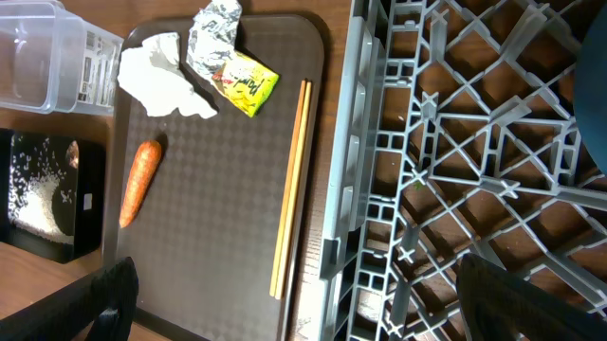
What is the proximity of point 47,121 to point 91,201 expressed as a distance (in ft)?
0.60

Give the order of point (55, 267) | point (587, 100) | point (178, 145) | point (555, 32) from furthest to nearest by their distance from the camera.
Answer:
point (55, 267) > point (178, 145) > point (555, 32) > point (587, 100)

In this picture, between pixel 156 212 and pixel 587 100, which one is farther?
pixel 156 212

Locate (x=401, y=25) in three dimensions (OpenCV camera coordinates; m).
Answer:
(0.093, -0.132, 0.281)

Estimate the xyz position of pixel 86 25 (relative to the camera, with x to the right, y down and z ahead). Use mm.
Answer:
(-265, -179, 378)

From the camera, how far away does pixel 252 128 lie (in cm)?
35.6

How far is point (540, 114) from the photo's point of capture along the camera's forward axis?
0.801ft

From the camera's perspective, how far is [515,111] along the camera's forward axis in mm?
189

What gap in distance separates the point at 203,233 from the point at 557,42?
400 mm

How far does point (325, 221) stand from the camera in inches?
8.74

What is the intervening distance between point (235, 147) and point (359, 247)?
0.596 feet

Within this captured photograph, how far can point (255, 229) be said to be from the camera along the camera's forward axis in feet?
1.17

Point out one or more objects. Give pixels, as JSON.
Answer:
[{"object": "blue bowl", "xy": [592, 77]}]

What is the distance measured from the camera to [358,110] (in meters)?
0.24

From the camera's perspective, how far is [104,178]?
457mm

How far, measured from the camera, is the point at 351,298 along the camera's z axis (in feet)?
0.99

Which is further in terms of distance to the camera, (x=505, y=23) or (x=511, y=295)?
(x=505, y=23)

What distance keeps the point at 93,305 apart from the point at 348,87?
0.19 meters
